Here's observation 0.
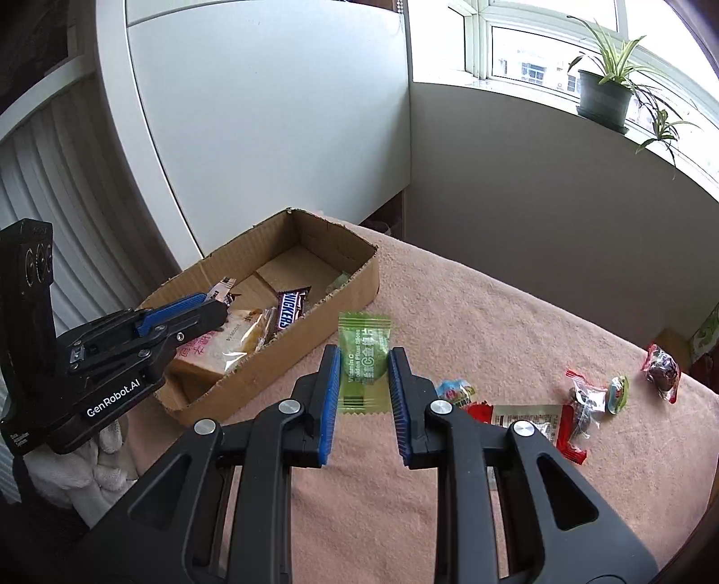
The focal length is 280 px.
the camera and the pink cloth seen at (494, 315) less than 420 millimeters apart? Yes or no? yes
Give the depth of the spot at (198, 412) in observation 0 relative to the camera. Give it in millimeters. 180
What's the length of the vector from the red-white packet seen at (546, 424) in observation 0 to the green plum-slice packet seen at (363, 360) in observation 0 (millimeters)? 191
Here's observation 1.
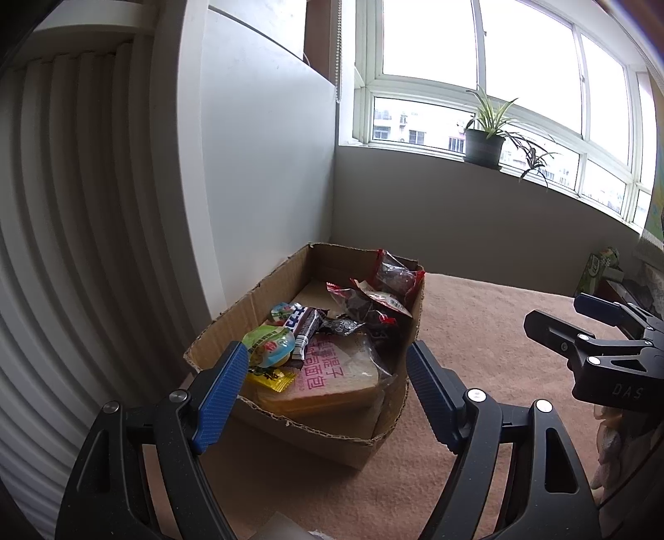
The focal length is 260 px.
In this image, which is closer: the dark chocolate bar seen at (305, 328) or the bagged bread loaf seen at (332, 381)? bagged bread loaf
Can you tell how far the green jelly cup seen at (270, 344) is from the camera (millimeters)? 183
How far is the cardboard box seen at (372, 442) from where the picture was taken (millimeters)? 127
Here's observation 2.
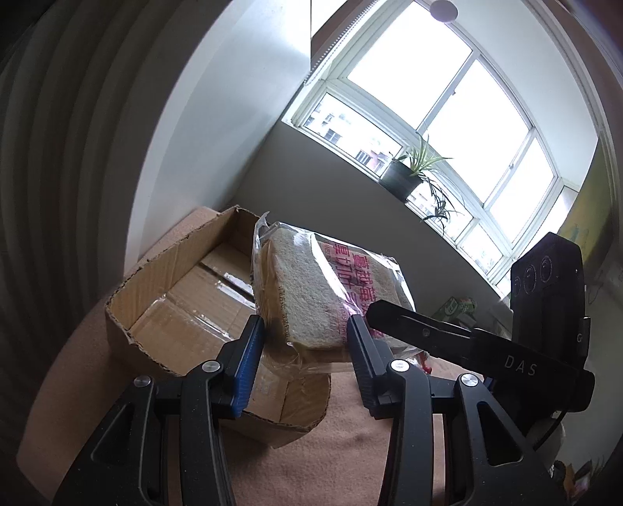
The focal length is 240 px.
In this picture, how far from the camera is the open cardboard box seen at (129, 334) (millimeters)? 105
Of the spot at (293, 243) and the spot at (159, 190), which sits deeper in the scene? spot at (159, 190)
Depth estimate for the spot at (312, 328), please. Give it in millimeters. 103
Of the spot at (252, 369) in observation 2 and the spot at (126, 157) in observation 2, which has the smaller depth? spot at (252, 369) in observation 2
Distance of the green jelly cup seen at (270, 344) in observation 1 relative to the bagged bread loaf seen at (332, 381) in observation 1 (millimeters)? 54
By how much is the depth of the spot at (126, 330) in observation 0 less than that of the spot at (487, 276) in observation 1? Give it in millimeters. 672
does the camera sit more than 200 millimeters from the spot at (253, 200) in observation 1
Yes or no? yes
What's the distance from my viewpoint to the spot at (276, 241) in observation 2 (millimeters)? 123
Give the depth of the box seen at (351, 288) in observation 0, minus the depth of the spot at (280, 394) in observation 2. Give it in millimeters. 62
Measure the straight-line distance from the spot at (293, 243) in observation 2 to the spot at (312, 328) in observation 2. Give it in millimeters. 47
